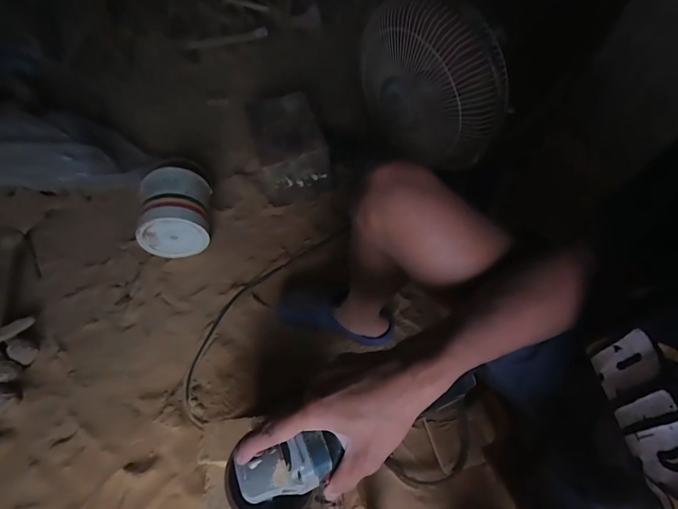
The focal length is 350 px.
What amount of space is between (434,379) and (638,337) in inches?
6.02

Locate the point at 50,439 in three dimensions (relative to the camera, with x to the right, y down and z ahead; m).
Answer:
(-0.608, 0.389, 0.744)

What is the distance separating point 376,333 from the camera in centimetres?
76.6

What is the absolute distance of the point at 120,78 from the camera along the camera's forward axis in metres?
1.431

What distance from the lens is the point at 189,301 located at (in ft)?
3.000

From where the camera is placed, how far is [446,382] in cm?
30.6

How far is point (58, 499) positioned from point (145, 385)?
23.4 centimetres

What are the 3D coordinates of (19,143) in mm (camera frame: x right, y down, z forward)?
(-852, -296, 944)

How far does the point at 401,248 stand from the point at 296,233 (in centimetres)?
64.7

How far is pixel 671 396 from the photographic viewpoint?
23.7 centimetres

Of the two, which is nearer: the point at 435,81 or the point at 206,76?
the point at 435,81

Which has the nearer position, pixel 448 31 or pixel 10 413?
pixel 448 31

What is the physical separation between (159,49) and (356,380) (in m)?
1.483

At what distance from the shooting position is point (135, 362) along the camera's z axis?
822 mm

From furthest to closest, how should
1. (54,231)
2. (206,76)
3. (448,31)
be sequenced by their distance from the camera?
(206,76), (54,231), (448,31)

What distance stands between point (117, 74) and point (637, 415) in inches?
71.41

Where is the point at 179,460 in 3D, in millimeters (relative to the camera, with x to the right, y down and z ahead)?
(-313, 406, 696)

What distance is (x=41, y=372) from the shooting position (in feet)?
2.712

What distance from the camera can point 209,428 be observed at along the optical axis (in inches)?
22.65

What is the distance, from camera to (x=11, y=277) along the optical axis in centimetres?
92.5

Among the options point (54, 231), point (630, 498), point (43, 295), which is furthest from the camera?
point (54, 231)

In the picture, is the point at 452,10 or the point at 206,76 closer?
the point at 452,10

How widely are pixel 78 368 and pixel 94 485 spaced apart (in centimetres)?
26.8
